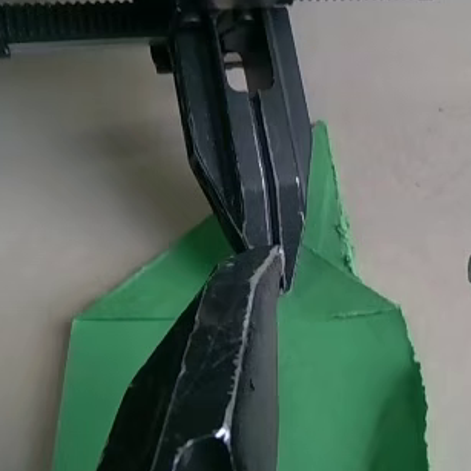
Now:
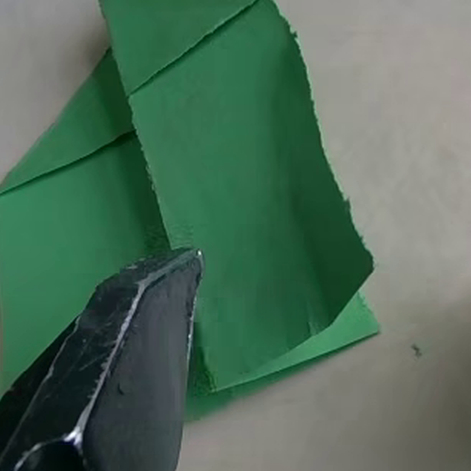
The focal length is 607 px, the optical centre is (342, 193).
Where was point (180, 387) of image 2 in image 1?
on the gripper
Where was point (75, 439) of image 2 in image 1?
on the gripper
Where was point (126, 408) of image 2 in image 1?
on the gripper
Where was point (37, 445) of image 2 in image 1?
on the gripper
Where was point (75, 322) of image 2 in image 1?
on the gripper
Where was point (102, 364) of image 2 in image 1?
on the gripper
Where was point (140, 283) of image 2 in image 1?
on the gripper
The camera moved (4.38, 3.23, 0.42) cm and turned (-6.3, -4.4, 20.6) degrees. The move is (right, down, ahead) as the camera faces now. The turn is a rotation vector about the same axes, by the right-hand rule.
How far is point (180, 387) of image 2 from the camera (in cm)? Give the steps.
In image 1: it moves with the camera, so can't triangulate
Depth by eye ≈ 9.5 cm
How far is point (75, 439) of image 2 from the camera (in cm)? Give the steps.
In image 1: it moves with the camera, so can't triangulate
Depth by eye ≈ 5.7 cm
